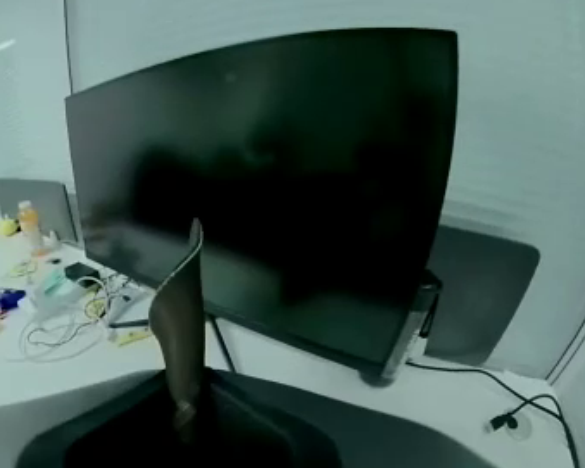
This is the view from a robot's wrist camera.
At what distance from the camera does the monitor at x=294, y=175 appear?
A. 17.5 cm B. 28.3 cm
B
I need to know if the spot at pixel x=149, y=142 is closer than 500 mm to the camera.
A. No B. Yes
B
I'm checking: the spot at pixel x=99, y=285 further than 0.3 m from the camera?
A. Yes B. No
A
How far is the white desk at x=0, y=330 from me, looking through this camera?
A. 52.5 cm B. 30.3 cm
B
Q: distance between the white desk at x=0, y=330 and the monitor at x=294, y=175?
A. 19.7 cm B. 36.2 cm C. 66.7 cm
C
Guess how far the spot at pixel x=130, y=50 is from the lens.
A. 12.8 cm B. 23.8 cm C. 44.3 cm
C
